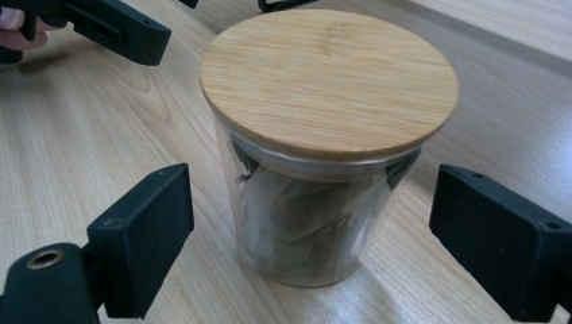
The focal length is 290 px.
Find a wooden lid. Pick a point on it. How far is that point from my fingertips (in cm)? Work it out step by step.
Where the fingertips would meet: pixel (308, 178), depth ≈ 11.2 cm
Wooden lid: pixel (331, 87), depth ≈ 7.0 cm
Forward = object depth - fingertip depth = 7.0 - 11.2 = -4.2 cm
Right of the fingertips ≈ 0.2 cm
Down from the fingertips ≈ -2.4 cm
Straight-line distance = √(forward² + right² + down²) = √((-4.2)² + 0.2² + (-2.4)²) = 4.8 cm
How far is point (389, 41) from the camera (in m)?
0.086
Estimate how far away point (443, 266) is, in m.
0.128
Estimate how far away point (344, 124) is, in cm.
6.2
